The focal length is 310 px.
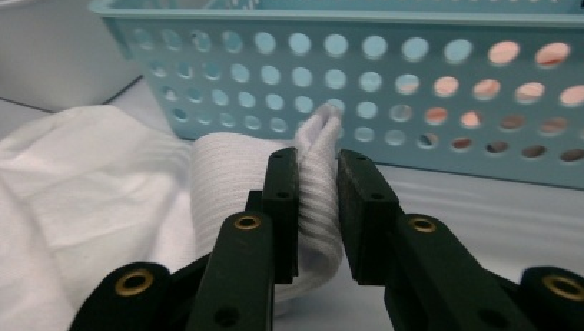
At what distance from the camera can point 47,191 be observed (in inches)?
7.01

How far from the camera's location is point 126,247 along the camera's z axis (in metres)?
0.148

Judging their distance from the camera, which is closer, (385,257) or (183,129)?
(385,257)

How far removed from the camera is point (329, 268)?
9.1cm

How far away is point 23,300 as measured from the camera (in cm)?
13.3

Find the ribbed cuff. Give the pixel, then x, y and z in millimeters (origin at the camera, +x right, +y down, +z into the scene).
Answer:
(318, 186), at (8, 7, 95)

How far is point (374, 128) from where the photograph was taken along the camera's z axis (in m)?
0.150

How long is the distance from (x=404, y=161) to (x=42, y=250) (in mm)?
186

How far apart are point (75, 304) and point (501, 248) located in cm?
18.1

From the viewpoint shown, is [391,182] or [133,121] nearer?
[391,182]

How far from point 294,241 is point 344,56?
0.270ft

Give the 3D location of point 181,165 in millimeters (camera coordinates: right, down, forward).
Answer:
(-65, 0, 183)

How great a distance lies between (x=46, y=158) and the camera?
197mm

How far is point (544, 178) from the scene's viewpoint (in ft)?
0.477

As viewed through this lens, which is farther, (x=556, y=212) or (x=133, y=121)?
(x=133, y=121)

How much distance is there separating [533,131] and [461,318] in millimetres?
117

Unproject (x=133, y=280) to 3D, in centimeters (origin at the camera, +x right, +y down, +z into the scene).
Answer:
(-3.0, 2.2, 5.9)

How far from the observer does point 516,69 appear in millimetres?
111
